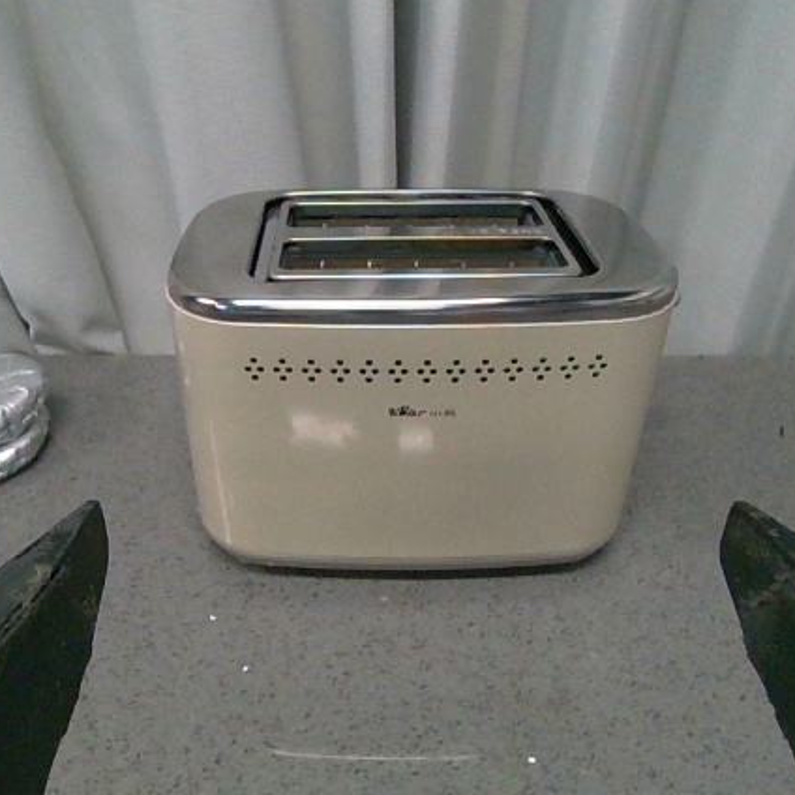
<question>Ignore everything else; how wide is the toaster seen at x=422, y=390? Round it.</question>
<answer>approximately 23 centimetres</answer>
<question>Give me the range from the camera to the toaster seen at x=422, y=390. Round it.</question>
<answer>approximately 35 centimetres</answer>
